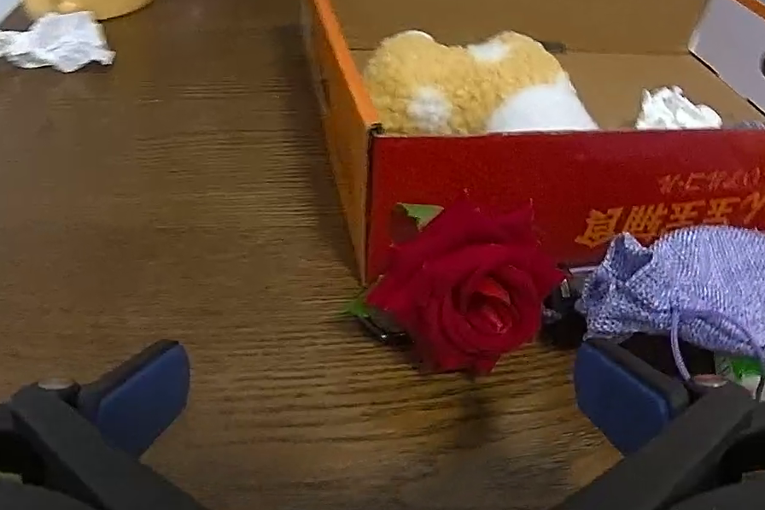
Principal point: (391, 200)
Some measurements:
Q: With axes x right, y up, z forward, give the vector in m that goes from the camera to the yellow plush toy.
A: (0.055, 0.047, 0.289)
Q: Measured from the camera, what are the coordinates of the tissue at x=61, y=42 along x right, y up, z forward? Please use m.
A: (-0.220, 0.099, 0.389)
Q: What is the position of the red rose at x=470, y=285 expressed in the camera frame? Axes: x right, y up, z forward. Answer in m.
A: (0.026, -0.029, 0.187)
